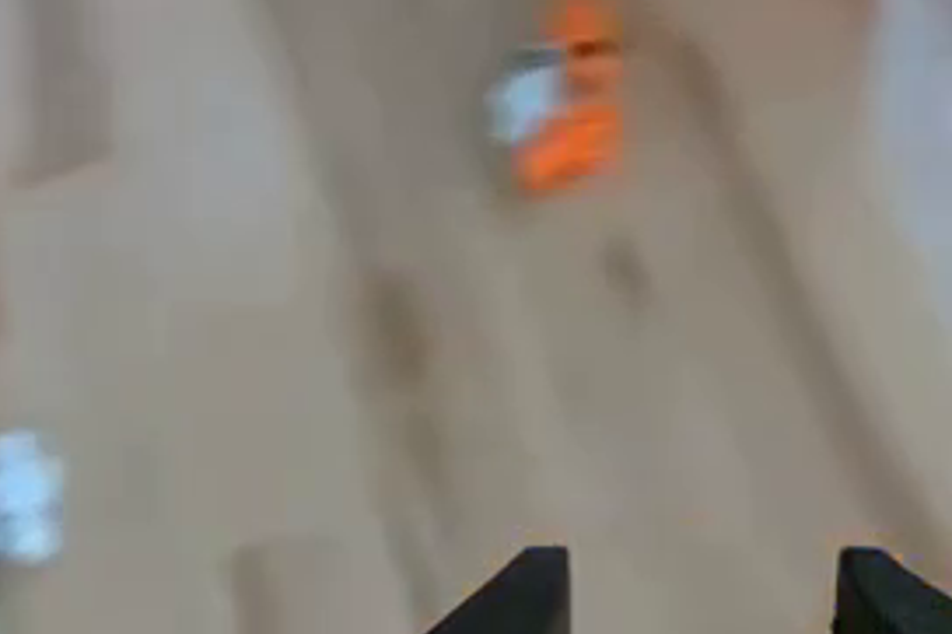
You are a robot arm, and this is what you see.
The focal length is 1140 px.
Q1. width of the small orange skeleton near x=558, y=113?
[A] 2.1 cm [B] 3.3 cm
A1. B

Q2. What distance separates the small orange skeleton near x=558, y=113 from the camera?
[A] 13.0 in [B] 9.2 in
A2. A

